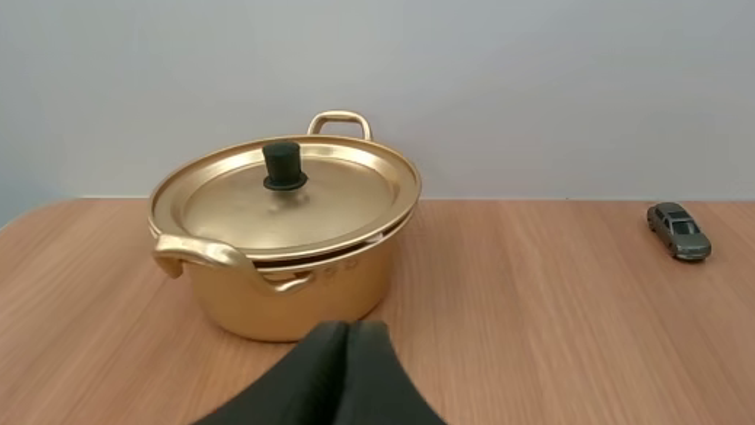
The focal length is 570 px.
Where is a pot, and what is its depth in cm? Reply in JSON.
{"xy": [281, 229], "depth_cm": 31.4}
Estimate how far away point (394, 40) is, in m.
0.445
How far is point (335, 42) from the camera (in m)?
0.446
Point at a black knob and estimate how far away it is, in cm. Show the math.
Location: (281, 153)
Edge pixels: (283, 141), (285, 189)
Apparent size = √((285 − 283)² + (189 − 141)²) = 48 px
Real size ≈ 3.0 cm
Distance = focal length × real size / apparent size = 570 × 3.0 / 48 = 35.6 cm
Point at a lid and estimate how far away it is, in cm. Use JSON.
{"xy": [294, 197], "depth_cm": 34.6}
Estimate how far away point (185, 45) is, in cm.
45.1
